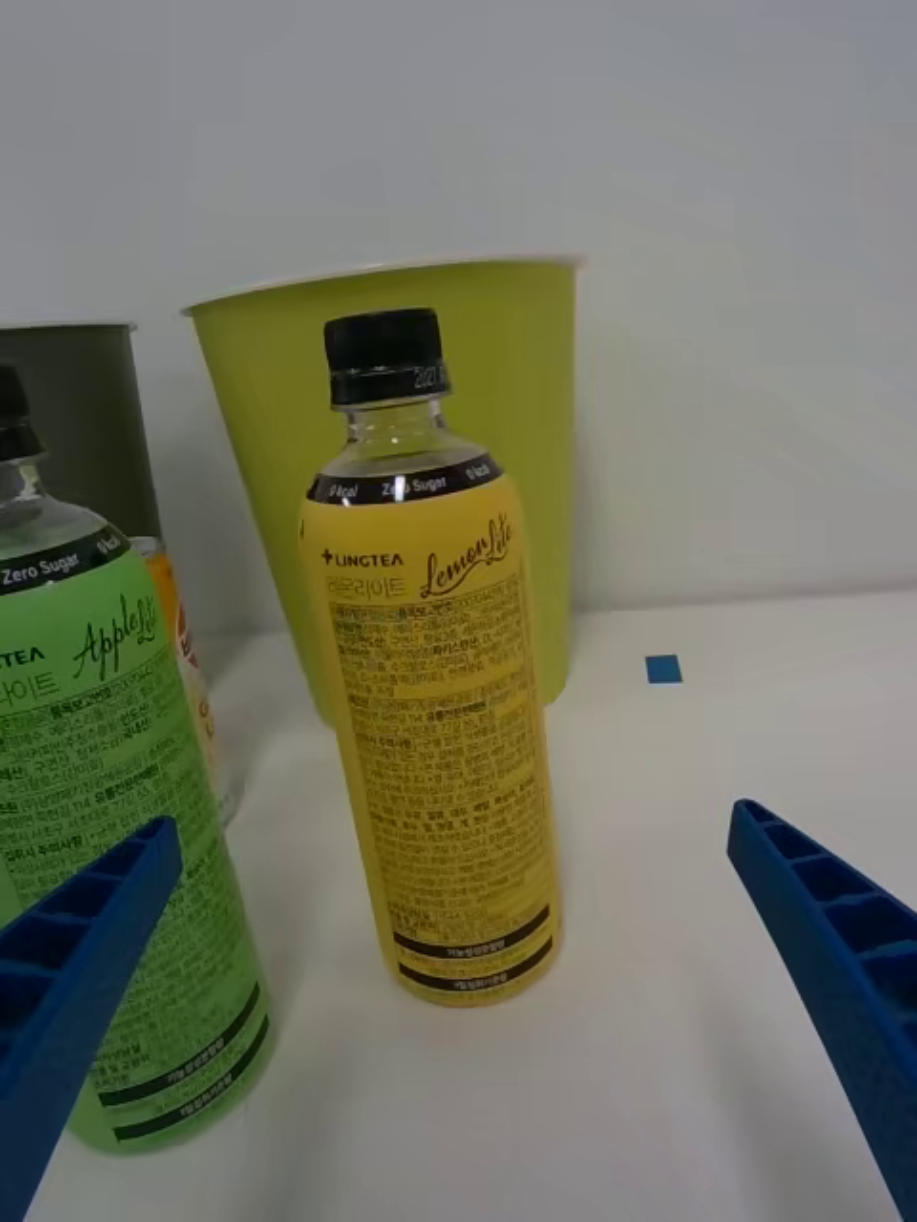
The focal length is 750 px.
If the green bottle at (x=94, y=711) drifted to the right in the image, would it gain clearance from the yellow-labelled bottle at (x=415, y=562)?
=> No.
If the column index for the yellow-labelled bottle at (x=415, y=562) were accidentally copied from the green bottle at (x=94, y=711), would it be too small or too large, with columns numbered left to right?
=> Too small.
